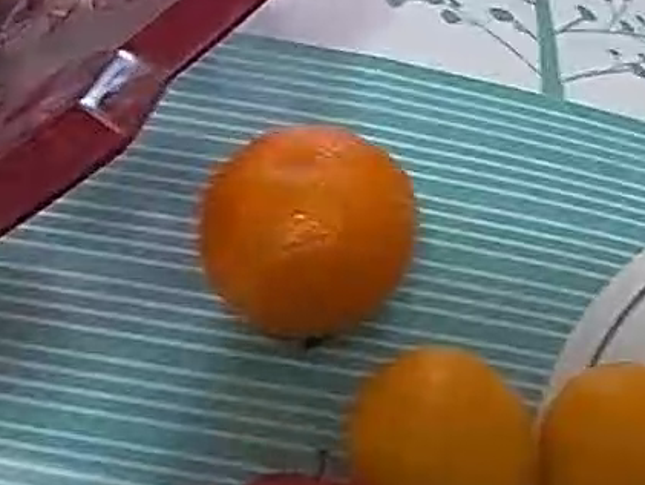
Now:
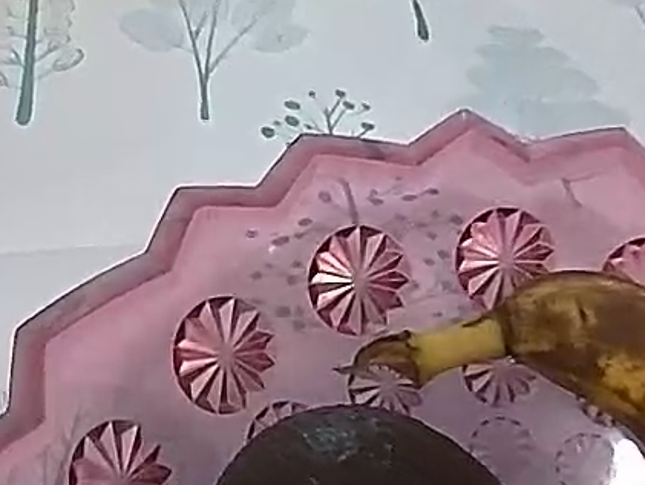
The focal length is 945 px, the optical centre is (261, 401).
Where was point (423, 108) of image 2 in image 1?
out of view
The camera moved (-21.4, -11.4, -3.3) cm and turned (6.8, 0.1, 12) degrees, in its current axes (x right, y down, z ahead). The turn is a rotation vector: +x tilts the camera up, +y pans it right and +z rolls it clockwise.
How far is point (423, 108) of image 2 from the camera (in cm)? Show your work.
Match in image 1: out of view, so can't triangulate
Depth ≈ 34.8 cm
